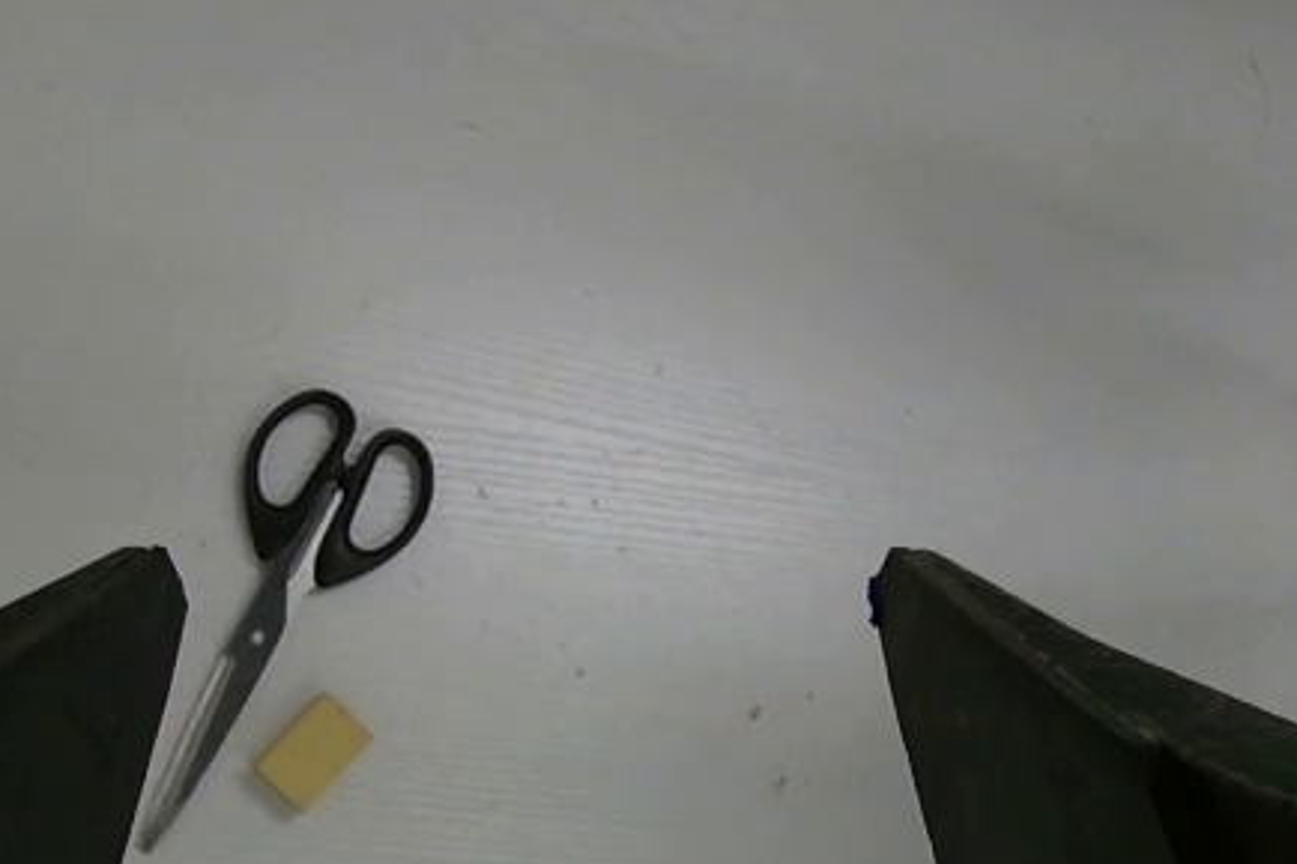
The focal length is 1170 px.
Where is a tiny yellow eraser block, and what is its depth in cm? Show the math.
Location: (321, 742)
Endpoints: (277, 790), (351, 716)
Size in the image = √((351 - 277)² + (790 - 716)²) = 105 px
Actual size ≈ 3.2 cm
Distance from the camera = focal length · actual size / size in the image = 1170 · 3.2 / 105 = 35.7 cm
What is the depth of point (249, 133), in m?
0.430
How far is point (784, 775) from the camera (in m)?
0.435
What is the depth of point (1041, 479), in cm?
51.2
